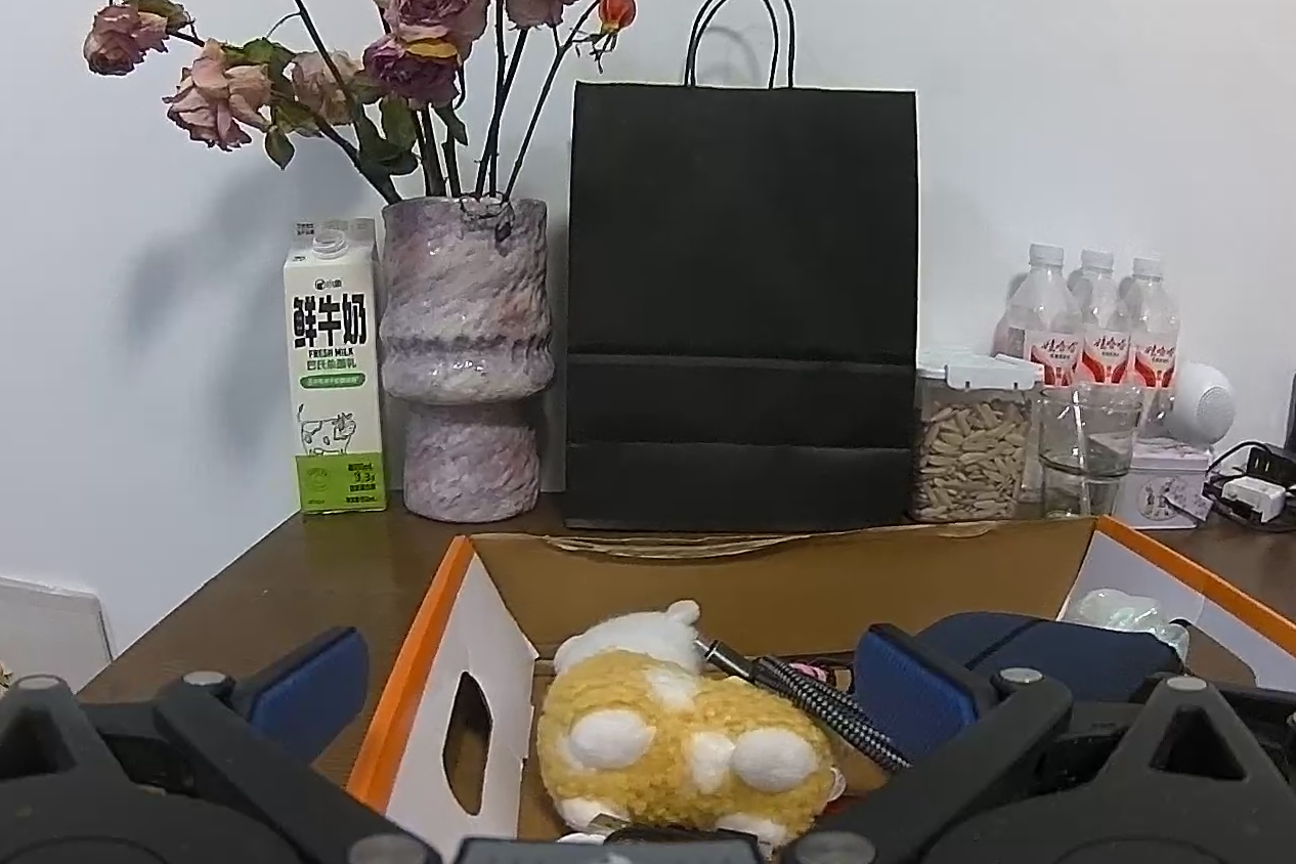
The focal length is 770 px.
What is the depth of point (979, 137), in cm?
59.1
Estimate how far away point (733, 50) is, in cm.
59.0
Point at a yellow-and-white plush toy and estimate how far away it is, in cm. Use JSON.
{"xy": [680, 729], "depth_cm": 22.8}
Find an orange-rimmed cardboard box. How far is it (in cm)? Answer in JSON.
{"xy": [414, 679], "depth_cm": 21.7}
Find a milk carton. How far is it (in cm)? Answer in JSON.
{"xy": [334, 393], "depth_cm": 57.1}
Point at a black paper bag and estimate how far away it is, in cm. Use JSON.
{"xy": [743, 310], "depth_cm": 53.2}
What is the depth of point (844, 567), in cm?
34.6
